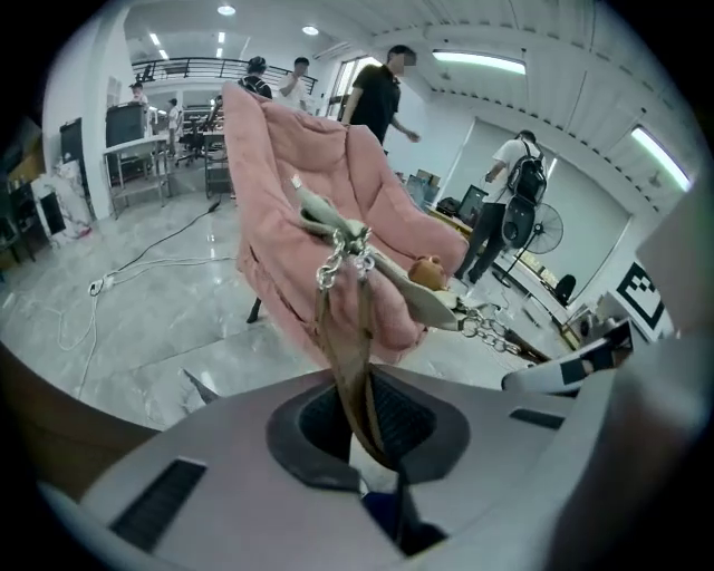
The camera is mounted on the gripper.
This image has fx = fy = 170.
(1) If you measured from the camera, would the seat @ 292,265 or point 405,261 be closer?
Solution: seat @ 292,265
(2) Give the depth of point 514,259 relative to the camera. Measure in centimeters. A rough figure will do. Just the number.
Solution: 237
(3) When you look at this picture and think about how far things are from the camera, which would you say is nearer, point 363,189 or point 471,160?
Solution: point 363,189
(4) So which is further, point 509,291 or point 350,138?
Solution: point 509,291
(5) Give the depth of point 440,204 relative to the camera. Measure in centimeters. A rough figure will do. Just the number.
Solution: 285
